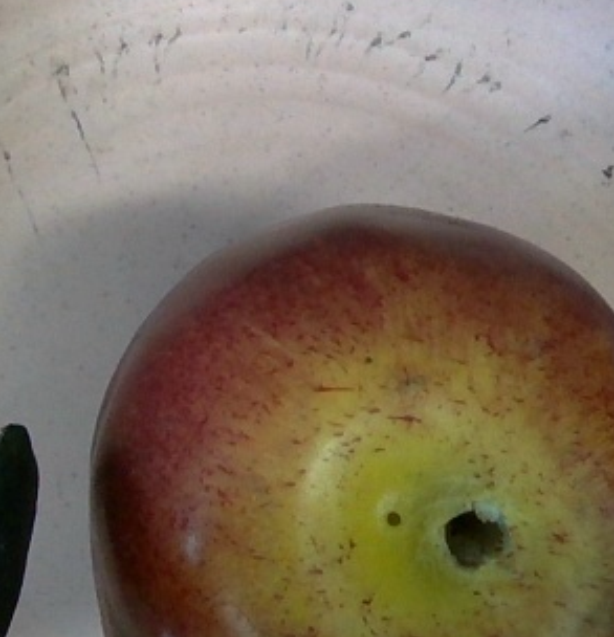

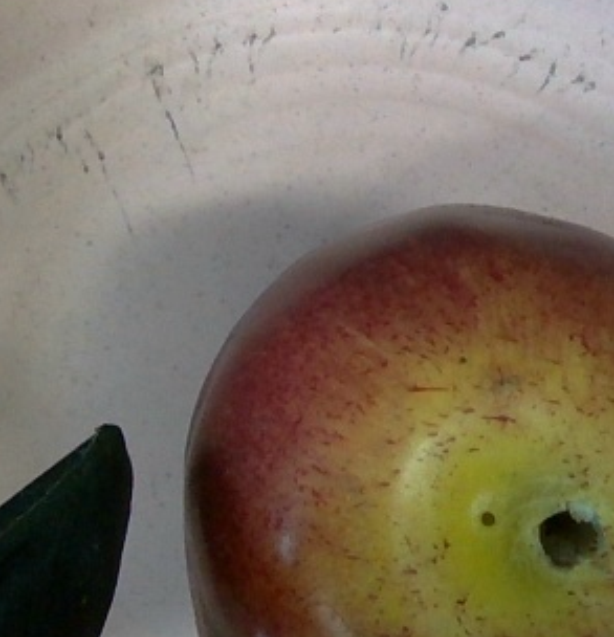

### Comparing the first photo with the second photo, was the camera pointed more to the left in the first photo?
no

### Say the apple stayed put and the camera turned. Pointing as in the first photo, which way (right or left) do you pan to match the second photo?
left

